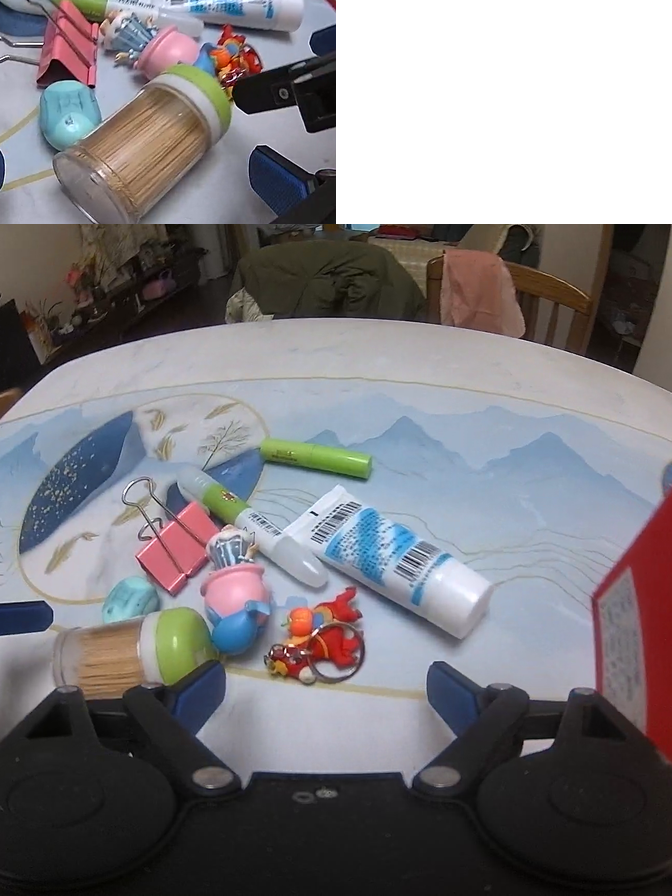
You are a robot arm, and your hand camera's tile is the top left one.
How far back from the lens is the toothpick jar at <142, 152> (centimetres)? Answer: 15.2 cm
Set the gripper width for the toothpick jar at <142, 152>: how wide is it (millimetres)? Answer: 41 mm
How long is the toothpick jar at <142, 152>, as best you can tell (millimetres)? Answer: 87 mm
